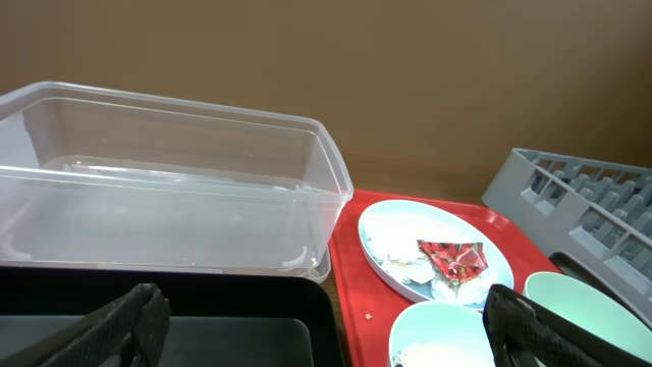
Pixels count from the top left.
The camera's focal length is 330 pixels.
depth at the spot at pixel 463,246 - 0.378 meters
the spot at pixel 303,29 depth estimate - 0.527 meters
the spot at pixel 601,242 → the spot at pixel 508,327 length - 0.427 meters
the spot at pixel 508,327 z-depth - 0.082 meters
